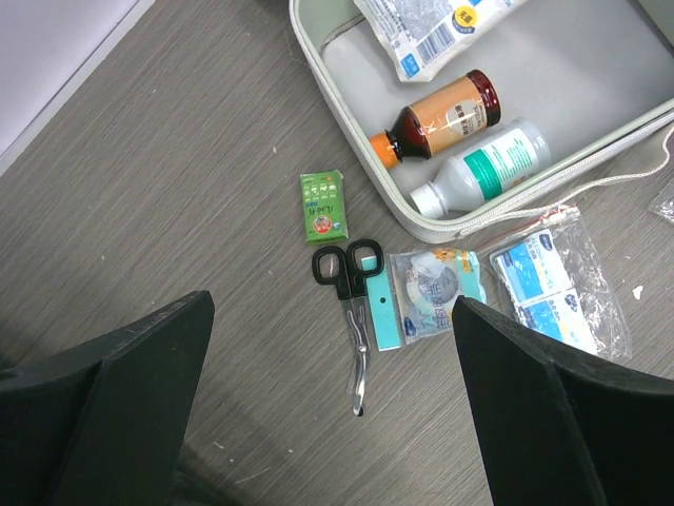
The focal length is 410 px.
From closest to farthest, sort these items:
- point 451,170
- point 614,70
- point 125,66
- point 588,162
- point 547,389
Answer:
point 547,389
point 588,162
point 451,170
point 614,70
point 125,66

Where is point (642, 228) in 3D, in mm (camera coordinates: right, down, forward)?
(237, -21, 316)

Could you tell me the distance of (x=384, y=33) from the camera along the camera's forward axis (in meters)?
0.322

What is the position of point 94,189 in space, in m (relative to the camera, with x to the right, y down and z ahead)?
(-0.246, -0.067, 0.415)

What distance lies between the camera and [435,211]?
1.014 ft

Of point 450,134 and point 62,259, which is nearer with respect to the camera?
point 450,134

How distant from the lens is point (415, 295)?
333 millimetres

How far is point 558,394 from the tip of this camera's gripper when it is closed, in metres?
0.084

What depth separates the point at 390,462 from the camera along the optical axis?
1.112 feet

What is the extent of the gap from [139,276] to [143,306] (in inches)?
1.14

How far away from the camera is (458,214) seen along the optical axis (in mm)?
324

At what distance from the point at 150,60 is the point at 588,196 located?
0.427 metres

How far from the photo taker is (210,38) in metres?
0.403

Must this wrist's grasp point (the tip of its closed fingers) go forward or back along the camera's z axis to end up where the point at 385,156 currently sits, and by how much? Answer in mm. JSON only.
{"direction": "forward", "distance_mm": 170}

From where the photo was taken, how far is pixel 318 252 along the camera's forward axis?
0.361 metres

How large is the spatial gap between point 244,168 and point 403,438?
275 mm

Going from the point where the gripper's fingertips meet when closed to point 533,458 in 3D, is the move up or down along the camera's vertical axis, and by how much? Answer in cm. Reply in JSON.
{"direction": "down", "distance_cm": 2.8}

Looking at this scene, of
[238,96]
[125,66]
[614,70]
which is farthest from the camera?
[125,66]

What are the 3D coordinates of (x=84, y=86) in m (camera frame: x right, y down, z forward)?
(-0.264, -0.176, 0.428)

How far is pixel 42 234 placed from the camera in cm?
42.3

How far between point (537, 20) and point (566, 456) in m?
0.369

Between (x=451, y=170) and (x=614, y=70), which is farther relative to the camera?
(x=614, y=70)

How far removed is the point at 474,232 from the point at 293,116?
0.192 meters

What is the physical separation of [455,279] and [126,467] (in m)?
0.270

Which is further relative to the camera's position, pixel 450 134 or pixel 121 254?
pixel 121 254

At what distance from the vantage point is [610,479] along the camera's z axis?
0.223 ft

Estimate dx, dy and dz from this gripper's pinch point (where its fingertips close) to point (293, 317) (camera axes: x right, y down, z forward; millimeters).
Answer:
(-36, 38, 215)
